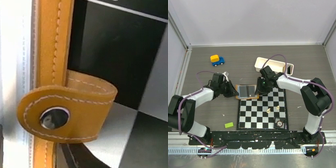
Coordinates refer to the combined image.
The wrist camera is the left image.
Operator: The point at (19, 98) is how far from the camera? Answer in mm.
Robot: 137
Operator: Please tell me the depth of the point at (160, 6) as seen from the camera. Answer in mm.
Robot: 110
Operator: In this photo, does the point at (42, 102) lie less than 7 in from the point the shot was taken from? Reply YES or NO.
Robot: YES.
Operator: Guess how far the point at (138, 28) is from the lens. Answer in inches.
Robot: 4.5
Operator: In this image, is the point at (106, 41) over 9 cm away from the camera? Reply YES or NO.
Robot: YES.
